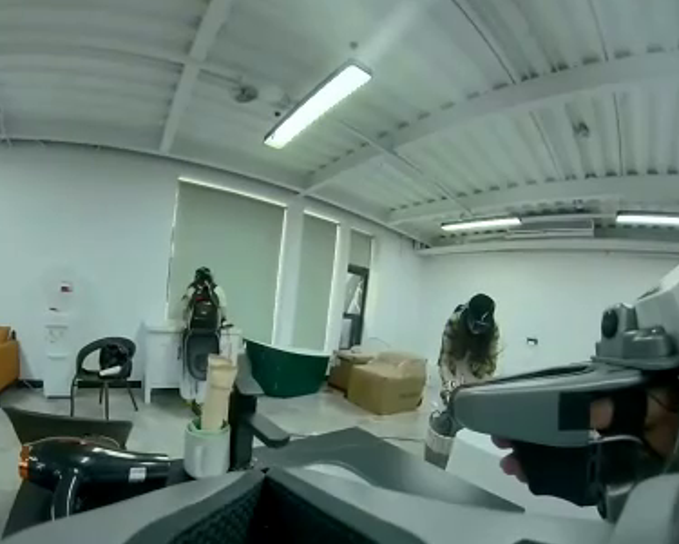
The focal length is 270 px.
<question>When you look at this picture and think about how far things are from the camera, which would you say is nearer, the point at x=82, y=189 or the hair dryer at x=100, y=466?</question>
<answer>the hair dryer at x=100, y=466</answer>
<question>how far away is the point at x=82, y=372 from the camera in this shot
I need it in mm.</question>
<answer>about 1399mm</answer>
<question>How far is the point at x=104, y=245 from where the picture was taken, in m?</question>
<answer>about 2.123m</answer>
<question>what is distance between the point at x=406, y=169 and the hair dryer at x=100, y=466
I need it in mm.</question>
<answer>about 3646mm</answer>
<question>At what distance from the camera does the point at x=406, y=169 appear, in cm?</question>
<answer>about 336.1cm</answer>
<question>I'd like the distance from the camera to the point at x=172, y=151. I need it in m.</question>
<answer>about 2.544m</answer>
